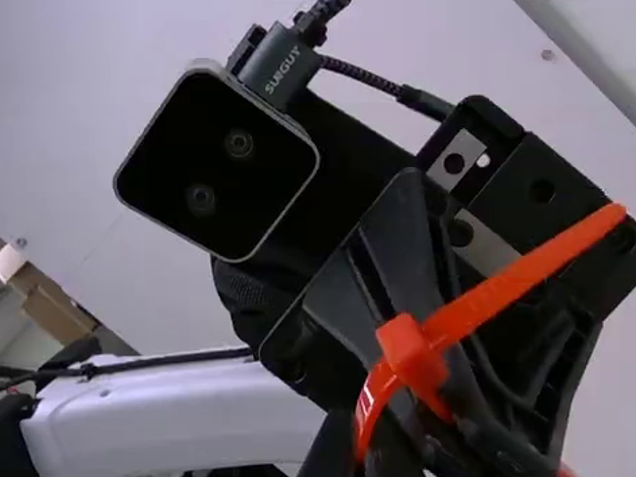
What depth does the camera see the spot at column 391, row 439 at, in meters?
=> approx. 0.08 meters
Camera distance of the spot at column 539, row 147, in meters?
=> approx. 0.14 meters
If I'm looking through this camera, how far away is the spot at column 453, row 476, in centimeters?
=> approx. 7 centimeters
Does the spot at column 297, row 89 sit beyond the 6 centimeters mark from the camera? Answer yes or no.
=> yes
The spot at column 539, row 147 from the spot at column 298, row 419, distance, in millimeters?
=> approx. 178 millimeters
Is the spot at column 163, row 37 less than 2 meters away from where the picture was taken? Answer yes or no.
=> yes
